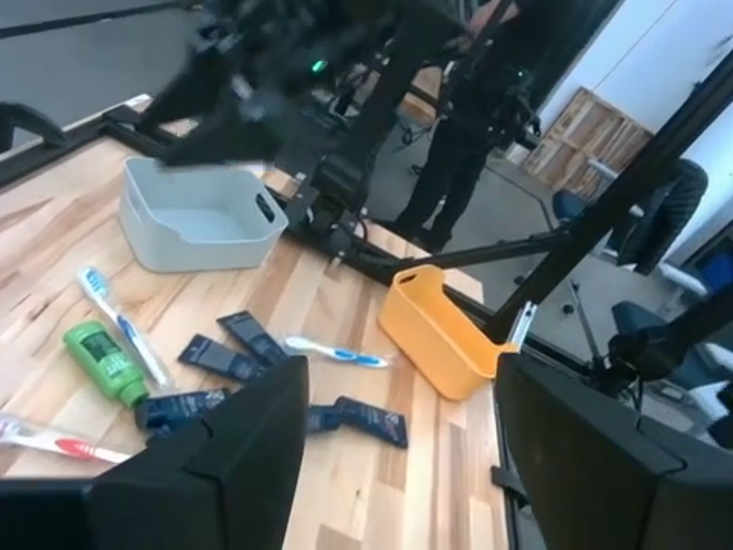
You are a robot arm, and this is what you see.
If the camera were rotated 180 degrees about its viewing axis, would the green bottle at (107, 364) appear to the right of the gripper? Yes
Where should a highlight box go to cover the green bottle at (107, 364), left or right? Left
